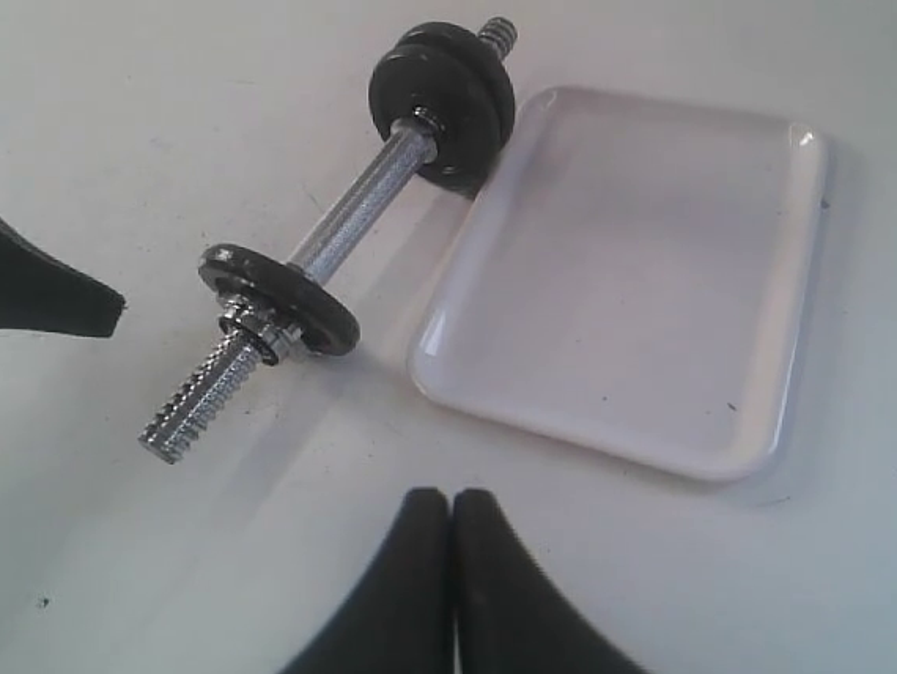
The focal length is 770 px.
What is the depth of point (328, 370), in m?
0.46
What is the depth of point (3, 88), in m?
0.66
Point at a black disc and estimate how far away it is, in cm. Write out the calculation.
Position in the image: (233, 268)
Edges: (207, 250), (356, 342)
Apparent size = √((356 − 207)² + (342 − 250)²) = 175 px
True size ≈ 9.2 cm
Distance = focal length × true size ÷ apparent size = 770 × 9.2 ÷ 175 = 40.5 cm
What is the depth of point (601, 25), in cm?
63.0
